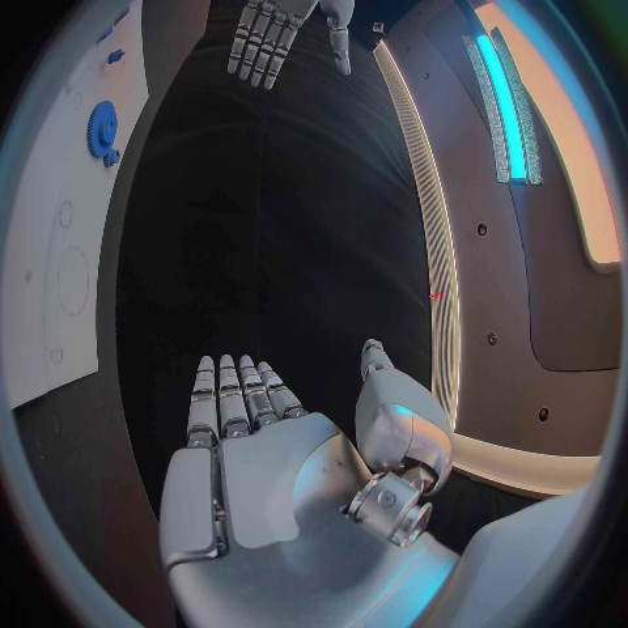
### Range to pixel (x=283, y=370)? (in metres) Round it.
0.62 m.

